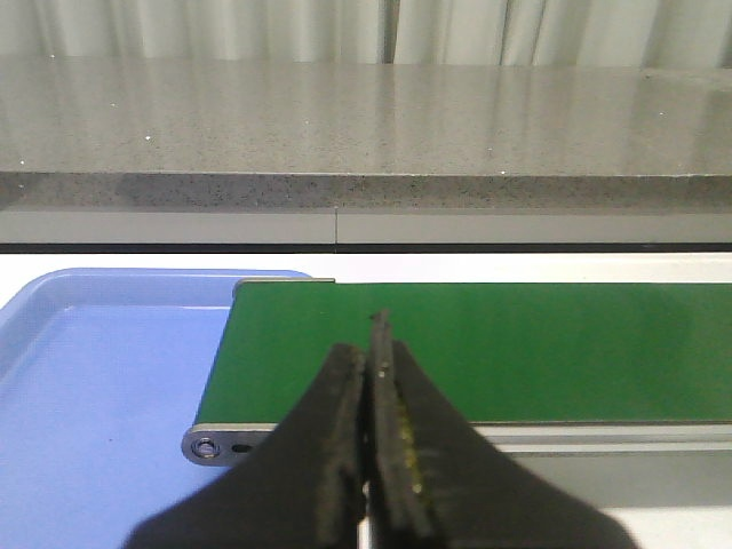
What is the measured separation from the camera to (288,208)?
59.5 cm

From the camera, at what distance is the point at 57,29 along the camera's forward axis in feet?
3.421

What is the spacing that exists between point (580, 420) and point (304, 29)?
2.947ft

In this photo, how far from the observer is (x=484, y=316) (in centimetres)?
41.1

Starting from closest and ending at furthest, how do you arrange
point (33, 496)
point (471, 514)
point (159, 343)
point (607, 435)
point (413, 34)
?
point (471, 514), point (607, 435), point (33, 496), point (159, 343), point (413, 34)

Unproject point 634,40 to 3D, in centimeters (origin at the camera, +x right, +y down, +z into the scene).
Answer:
(51.1, -39.9, 108.2)

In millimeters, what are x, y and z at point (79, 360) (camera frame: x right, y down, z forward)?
(-231, 90, 454)

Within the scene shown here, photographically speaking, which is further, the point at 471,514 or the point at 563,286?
the point at 563,286

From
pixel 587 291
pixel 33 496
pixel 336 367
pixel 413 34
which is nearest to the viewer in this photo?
pixel 336 367

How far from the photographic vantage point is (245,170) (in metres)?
0.582

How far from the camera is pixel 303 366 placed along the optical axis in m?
0.359

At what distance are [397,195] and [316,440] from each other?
1.703 ft

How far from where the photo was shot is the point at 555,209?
0.596m

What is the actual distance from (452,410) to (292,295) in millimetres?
351

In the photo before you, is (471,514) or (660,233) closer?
(471,514)

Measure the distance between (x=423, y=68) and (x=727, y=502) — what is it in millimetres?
894

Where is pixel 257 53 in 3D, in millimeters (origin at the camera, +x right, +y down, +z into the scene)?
(-210, -378, 1086)

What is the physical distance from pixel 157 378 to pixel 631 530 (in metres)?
0.341

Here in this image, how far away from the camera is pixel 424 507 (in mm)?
64

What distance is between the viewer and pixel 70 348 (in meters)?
0.468

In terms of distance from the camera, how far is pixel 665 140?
685mm

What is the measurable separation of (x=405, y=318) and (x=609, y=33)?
941 millimetres

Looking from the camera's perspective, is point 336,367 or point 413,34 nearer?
point 336,367
